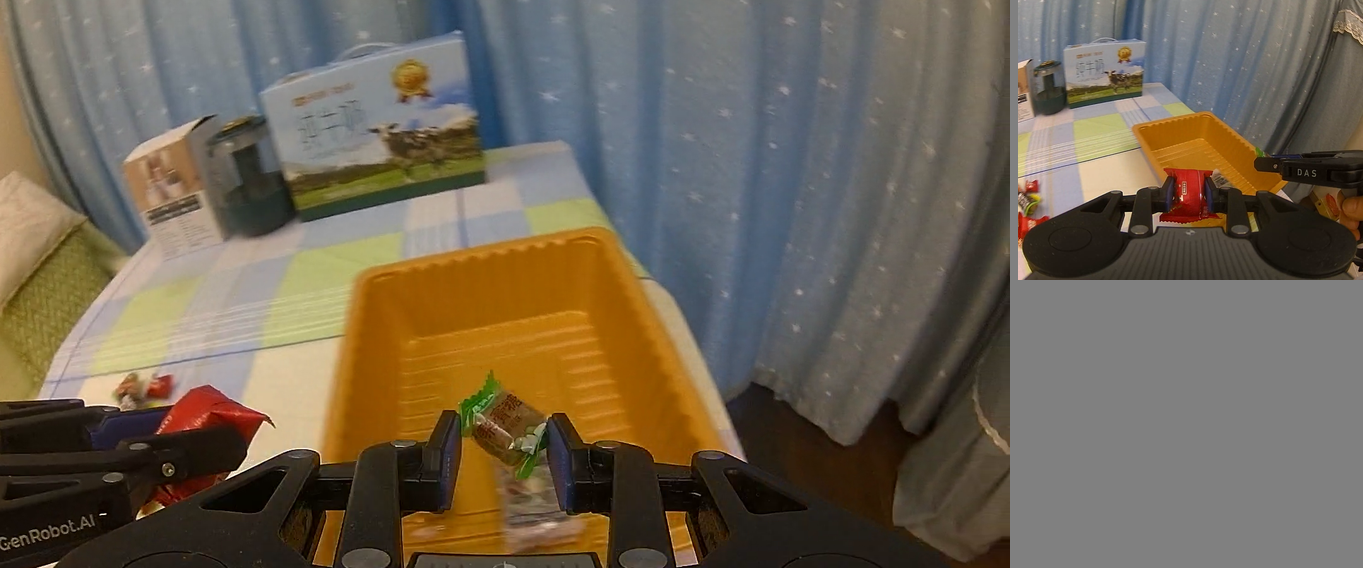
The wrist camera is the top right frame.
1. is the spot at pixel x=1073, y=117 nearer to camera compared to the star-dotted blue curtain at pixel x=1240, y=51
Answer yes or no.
Yes
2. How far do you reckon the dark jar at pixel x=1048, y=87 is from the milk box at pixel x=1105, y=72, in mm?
About 205 millimeters, straight-line.
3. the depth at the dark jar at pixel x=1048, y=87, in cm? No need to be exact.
Looks like 39 centimeters.
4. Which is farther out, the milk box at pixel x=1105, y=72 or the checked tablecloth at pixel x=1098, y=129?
The milk box is the more distant one.
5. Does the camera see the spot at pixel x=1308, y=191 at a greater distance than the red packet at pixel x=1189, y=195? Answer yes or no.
Yes
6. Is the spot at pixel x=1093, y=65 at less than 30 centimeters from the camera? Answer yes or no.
No
